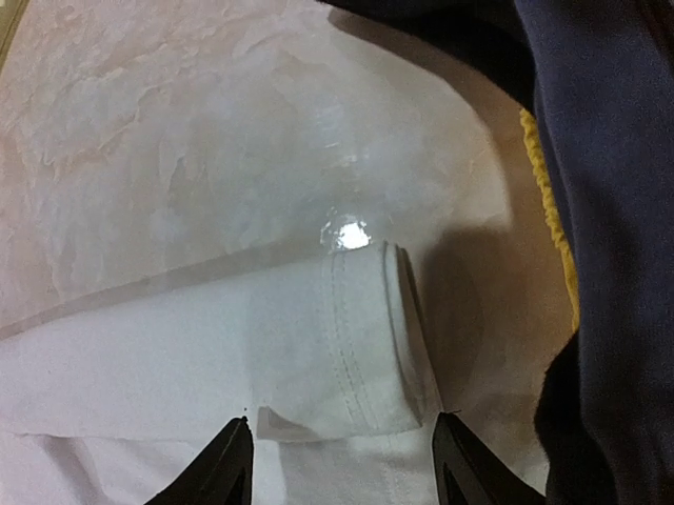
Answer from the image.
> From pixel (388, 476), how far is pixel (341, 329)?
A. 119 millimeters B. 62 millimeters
B.
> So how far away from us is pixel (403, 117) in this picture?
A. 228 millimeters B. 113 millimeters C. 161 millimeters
B.
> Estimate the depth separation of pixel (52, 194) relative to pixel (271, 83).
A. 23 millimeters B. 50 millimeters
A.
